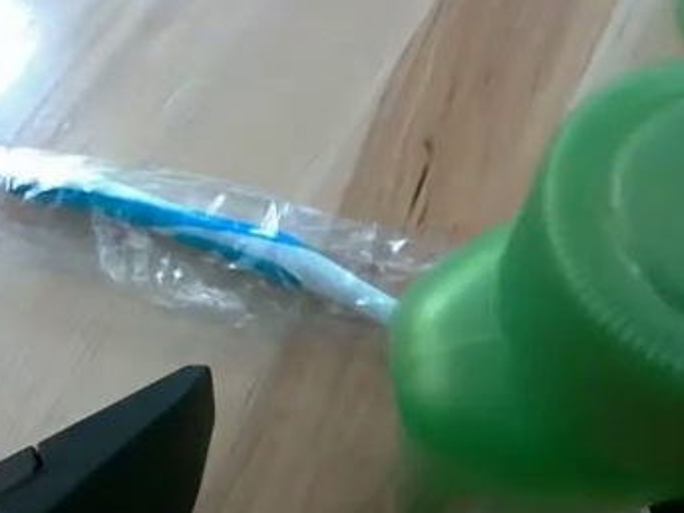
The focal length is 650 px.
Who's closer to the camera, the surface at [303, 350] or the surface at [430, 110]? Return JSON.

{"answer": "surface at [303, 350]"}

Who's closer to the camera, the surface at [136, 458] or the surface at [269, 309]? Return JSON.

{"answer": "surface at [136, 458]"}

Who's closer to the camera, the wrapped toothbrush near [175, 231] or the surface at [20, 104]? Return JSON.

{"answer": "wrapped toothbrush near [175, 231]"}

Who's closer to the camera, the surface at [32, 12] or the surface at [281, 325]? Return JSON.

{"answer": "surface at [281, 325]"}

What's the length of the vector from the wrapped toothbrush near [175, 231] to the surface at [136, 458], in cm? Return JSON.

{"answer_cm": 7.2}

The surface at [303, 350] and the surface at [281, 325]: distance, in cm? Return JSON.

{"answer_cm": 0.8}

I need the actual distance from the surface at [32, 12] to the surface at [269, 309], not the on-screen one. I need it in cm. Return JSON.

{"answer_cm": 11.9}

